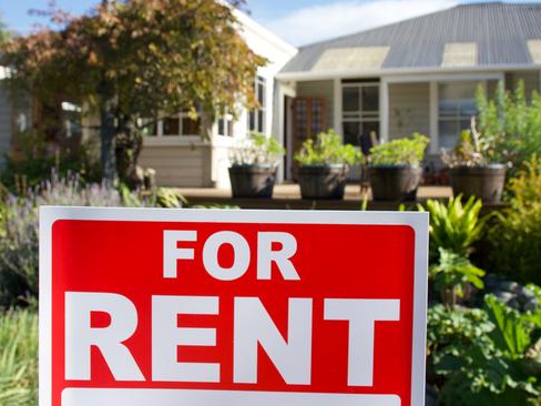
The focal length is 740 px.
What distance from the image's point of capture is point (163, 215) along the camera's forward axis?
1.30 metres

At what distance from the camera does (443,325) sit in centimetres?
466

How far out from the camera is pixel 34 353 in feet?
13.4

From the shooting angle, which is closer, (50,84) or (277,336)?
(277,336)

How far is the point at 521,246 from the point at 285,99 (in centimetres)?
1070

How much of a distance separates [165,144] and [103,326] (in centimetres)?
1212

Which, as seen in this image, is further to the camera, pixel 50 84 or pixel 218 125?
pixel 218 125

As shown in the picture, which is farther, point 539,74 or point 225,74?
point 539,74

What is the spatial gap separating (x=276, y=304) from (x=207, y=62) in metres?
7.54

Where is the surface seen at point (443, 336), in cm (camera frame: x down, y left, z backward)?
(84, -109, -469)

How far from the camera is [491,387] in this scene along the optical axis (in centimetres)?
355

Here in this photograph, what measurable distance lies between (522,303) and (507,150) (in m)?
3.30

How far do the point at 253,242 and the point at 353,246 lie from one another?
0.17 m

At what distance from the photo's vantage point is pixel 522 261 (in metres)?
7.08

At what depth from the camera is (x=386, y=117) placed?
15.9 m

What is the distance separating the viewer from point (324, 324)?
131 centimetres

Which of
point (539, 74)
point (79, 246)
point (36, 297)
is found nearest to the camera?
point (79, 246)

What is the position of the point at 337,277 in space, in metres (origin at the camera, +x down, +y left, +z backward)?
(0.13, -0.12, -1.30)

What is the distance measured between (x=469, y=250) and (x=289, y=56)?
11672 millimetres

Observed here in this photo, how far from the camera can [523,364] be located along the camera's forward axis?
3.86m

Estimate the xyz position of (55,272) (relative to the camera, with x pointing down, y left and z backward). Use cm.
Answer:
(12, 38, -131)

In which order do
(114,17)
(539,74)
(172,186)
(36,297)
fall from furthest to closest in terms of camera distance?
(539,74)
(172,186)
(114,17)
(36,297)

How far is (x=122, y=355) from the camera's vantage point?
1319 mm
